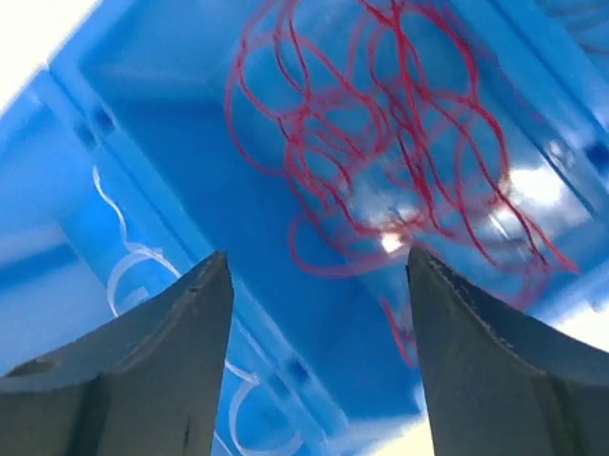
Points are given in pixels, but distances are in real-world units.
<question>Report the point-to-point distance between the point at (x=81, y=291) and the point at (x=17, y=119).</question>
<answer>15.0 centimetres</answer>
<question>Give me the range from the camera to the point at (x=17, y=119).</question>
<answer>24.2 centimetres</answer>
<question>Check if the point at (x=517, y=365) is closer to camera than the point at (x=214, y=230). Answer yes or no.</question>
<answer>yes</answer>
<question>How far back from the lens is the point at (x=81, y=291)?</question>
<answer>36.1 centimetres</answer>
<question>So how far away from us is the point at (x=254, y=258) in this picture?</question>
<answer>24.7 centimetres</answer>
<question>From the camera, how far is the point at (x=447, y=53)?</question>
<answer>28.0 centimetres</answer>
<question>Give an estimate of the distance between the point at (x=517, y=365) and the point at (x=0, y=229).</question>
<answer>32.4 centimetres</answer>
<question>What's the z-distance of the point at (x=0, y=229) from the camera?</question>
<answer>32.0 centimetres</answer>
